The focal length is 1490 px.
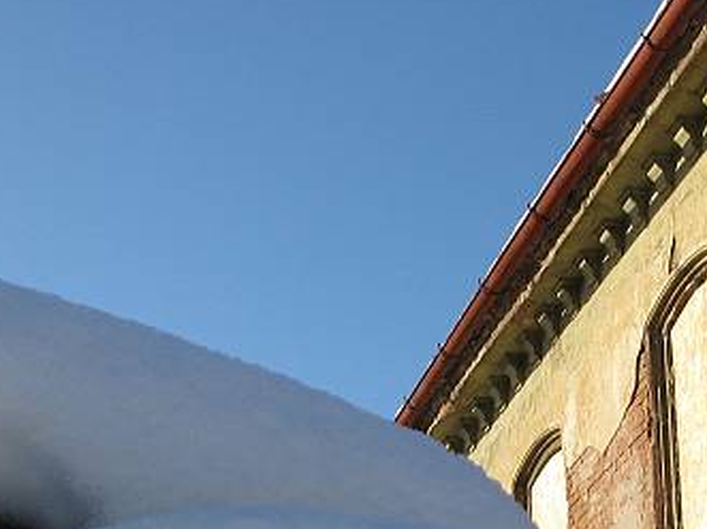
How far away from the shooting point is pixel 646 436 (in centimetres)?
928

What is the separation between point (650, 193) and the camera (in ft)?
31.6

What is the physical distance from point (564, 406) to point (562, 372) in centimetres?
28

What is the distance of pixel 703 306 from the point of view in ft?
29.0

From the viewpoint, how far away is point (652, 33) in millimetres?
8541

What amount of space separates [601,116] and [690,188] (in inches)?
31.1

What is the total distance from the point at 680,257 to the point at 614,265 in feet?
4.26

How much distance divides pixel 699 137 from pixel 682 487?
2.13 meters

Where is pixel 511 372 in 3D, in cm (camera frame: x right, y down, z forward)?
(134, 91, 1258)

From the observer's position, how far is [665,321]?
9304 mm

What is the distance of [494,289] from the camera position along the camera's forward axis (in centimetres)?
1194

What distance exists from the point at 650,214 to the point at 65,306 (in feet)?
25.8

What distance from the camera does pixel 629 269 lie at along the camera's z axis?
9.99 meters

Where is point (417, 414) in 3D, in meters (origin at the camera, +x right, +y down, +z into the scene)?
(0.63, 1.48, 14.59)

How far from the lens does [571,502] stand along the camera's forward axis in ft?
35.1

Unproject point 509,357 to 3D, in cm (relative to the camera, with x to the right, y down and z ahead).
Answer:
(131, 78, 1244)

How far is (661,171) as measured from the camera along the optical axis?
9.36 m
